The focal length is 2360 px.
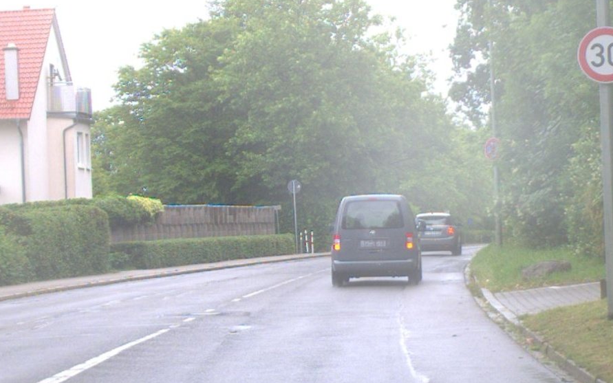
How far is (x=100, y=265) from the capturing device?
217ft

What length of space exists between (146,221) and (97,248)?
31.9 feet

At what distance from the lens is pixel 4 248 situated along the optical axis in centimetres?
5619

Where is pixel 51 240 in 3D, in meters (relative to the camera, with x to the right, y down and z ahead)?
(-6.64, 1.26, 61.46)

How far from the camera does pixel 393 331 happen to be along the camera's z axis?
28455 millimetres

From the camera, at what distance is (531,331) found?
27.3 metres

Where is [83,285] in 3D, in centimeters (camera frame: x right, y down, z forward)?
(-517, 215, 5468)

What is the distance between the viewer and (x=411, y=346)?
25.3 meters

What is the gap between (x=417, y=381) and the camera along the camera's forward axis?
20.3m

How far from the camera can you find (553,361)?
74.2 ft

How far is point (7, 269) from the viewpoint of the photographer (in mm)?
56213

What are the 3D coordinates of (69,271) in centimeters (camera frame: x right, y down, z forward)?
(-633, 214, 6313)

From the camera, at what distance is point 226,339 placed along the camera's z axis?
90.5 ft
